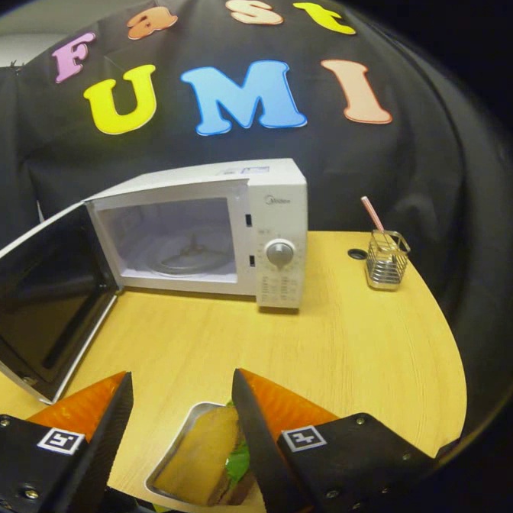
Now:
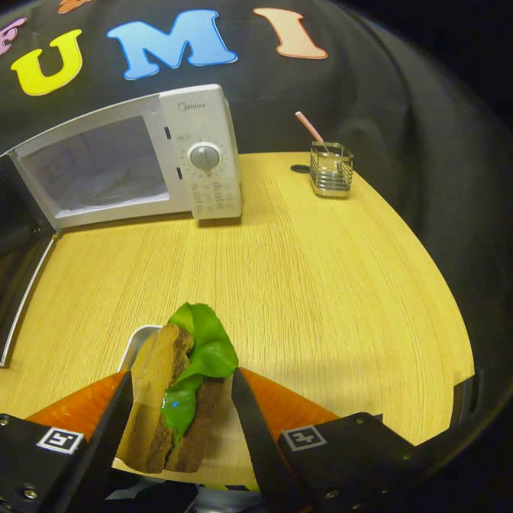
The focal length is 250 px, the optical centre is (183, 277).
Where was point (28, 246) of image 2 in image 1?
[93, 299]
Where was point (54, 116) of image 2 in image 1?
[126, 159]
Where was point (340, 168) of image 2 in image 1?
[394, 260]
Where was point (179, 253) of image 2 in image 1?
[238, 336]
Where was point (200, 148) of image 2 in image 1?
[278, 245]
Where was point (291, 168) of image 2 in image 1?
[349, 252]
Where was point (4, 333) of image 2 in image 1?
[61, 378]
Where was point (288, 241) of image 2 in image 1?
[338, 334]
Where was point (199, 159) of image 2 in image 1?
[275, 256]
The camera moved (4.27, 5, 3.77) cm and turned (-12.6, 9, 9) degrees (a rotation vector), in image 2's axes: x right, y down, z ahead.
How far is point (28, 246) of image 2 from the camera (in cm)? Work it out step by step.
Same point in image 1: (93, 299)
Lens distortion: too large to triangulate
Estimated depth ~ 39.6 cm
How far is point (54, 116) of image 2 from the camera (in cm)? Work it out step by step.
Same point in image 1: (126, 159)
Lens distortion: too large to triangulate
Estimated depth ~ 58.3 cm
